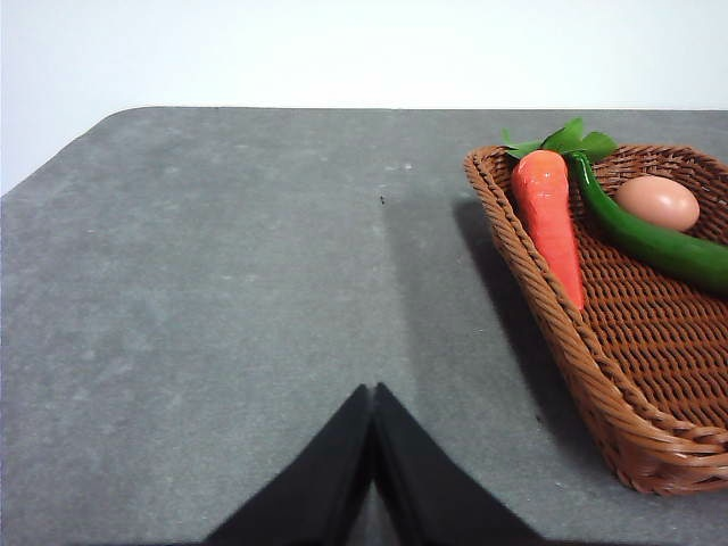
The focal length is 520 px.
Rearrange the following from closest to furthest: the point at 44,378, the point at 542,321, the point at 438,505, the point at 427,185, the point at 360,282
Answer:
the point at 438,505
the point at 542,321
the point at 44,378
the point at 360,282
the point at 427,185

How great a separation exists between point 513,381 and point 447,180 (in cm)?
27.1

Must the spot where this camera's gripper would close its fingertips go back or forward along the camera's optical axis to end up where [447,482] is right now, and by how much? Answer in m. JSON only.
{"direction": "back", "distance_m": 0.044}

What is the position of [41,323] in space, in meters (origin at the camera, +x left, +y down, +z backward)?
(0.208, 0.031, -0.326)

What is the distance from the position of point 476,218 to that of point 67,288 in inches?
12.49

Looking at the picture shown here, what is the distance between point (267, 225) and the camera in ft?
1.42

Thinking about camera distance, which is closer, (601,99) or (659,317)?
(659,317)

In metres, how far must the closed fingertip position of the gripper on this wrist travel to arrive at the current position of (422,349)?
0.19

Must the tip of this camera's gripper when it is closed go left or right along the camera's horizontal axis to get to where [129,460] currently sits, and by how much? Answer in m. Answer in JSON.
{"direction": "left", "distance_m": 0.116}

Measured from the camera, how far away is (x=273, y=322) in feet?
1.08

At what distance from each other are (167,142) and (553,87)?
19.56 inches

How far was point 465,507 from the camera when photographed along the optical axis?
0.237 ft

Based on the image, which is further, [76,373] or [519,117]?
[519,117]

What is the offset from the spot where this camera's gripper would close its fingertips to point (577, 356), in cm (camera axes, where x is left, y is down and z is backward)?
(-8.5, 0.5, -9.5)

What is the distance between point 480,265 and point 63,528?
0.29 meters

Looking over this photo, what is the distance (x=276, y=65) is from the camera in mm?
668

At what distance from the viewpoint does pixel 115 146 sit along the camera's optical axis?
585mm

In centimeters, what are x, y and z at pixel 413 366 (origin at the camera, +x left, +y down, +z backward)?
(-2.4, 5.4, -29.8)

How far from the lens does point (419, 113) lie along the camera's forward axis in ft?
2.29

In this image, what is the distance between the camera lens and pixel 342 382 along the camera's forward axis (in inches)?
11.31

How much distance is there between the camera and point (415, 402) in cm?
27.6

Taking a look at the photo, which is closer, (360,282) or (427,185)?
(360,282)

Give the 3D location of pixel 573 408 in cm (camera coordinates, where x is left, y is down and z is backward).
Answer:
(-10.6, 7.1, -27.3)

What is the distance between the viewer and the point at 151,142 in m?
0.60

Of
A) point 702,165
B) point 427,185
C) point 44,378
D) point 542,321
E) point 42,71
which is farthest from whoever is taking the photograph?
point 42,71

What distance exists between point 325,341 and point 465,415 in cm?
9.5

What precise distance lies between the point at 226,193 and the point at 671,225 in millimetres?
370
